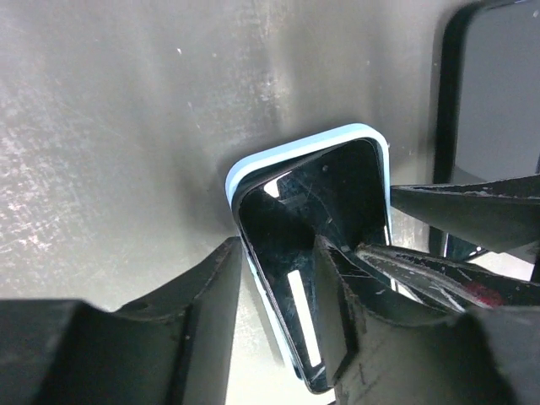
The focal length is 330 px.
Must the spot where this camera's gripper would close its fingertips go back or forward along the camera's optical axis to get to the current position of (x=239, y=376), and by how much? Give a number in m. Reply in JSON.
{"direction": "forward", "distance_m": 0.049}

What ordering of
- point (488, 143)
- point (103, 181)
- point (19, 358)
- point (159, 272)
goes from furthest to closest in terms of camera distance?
point (488, 143) → point (159, 272) → point (103, 181) → point (19, 358)

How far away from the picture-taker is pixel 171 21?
112mm

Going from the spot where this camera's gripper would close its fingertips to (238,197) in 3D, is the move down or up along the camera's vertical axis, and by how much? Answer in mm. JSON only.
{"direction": "up", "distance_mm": 22}

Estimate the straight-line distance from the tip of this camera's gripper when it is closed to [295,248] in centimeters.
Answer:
1.0

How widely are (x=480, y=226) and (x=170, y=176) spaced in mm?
137

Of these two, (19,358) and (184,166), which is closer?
(19,358)

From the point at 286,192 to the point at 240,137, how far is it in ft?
0.099

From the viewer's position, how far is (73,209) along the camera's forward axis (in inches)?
4.91

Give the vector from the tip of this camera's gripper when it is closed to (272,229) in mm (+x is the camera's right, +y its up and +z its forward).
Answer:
(-2, 8, -5)

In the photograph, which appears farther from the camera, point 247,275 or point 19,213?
point 247,275

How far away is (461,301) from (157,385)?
0.380ft

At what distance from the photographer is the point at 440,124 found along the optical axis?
171mm

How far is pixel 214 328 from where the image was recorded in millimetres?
97

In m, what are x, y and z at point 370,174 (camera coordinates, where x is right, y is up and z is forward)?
(0.045, 0.013, 0.152)

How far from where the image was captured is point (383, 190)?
159 millimetres

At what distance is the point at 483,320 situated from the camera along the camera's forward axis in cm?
3.3

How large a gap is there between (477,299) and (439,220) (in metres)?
0.054

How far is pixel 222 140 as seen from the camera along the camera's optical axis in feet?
0.443

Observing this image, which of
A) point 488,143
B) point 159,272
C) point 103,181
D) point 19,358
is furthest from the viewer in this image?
point 488,143

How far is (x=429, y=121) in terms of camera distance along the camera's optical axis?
17.1 centimetres

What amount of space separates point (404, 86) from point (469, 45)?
3.2 cm

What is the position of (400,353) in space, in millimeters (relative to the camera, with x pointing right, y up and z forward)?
(20, -24, 51)

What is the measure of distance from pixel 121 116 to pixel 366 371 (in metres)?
0.111

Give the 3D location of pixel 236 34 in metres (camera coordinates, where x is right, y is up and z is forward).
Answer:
(-0.014, 0.062, 0.121)

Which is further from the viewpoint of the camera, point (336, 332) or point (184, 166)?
point (184, 166)

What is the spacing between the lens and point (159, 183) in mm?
133
